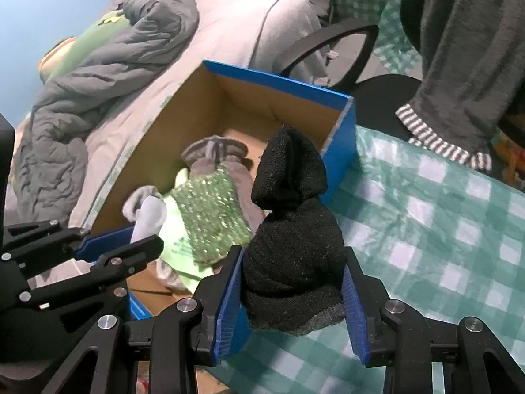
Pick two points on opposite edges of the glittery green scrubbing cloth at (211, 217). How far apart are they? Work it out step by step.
True span ≈ 7.0 cm
Endpoints: (185, 227), (240, 207)
Span in pixels = √((240 - 185)² + (227 - 207)²) = 59 px
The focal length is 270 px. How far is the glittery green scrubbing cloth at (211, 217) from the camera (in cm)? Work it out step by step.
Depth = focal length × true span / span in pixels = 270 × 7.0 / 59 = 32.0 cm
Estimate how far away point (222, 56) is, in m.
0.876
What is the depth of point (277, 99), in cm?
32.7
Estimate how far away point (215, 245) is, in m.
0.297
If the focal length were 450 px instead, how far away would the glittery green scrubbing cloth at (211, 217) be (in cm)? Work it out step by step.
Depth = focal length × true span / span in pixels = 450 × 7.0 / 59 = 53.4 cm
